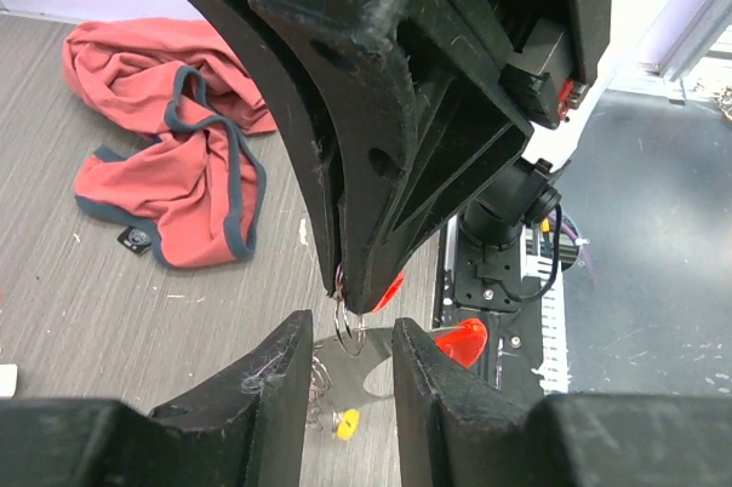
To measure how far the curved red plastic grip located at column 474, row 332 is from the gripper, holding the tape's zero end at the curved red plastic grip, which way would the tape run as seen from the camera, right or left? left
Would the dull red cloth located at column 192, row 188 survive a crop that discards the left half of the image? no
If you counted objects on each side of the photo's vertical midline, which side's count, left or right, would include the dull red cloth located at column 192, row 188? left
